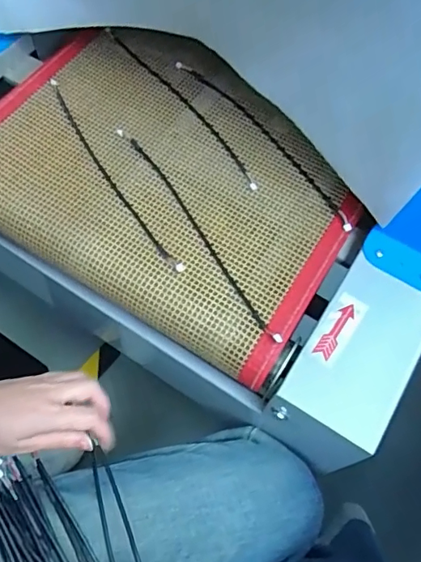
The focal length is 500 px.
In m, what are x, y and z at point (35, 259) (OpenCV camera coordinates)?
(-0.180, -0.022, 0.504)

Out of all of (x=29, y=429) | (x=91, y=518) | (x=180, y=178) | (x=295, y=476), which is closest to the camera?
(x=29, y=429)

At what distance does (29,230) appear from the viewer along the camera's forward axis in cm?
48.6

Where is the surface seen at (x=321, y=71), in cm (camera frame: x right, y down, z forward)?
(10.1, -19.0, 45.6)

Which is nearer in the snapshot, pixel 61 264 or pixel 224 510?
pixel 224 510

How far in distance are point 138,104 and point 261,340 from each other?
0.30m

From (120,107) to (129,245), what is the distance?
0.580ft

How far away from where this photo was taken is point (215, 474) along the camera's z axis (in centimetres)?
44.0

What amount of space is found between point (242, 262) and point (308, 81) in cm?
18.2

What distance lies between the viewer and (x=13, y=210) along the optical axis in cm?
49.2

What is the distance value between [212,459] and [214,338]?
115 mm

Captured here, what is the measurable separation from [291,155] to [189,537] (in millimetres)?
383

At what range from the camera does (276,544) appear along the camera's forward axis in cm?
43.4

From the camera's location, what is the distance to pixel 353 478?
3.172 feet

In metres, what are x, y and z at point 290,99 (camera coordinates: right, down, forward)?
(0.079, -0.181, 0.499)

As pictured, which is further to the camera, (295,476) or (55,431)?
(295,476)

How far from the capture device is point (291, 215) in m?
0.50

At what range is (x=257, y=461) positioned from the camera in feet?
1.49

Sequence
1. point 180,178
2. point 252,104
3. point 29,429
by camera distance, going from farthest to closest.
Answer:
point 252,104, point 180,178, point 29,429

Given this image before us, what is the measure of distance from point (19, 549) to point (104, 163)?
1.176 feet

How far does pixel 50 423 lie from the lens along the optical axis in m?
0.37

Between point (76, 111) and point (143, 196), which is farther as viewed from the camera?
point (76, 111)

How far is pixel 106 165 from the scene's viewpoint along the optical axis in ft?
1.68
